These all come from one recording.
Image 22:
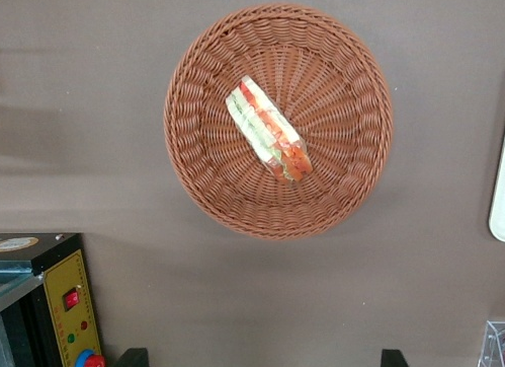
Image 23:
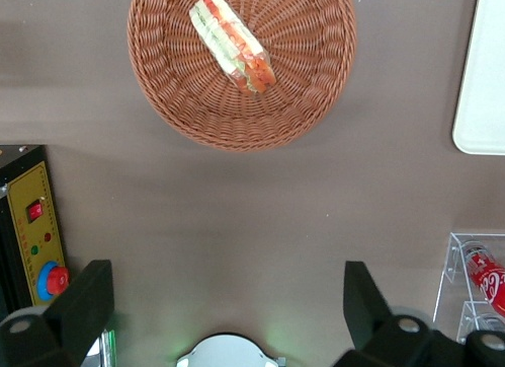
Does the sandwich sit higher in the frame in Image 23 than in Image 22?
yes

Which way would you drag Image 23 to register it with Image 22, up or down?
down

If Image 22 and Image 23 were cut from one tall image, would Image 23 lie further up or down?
down

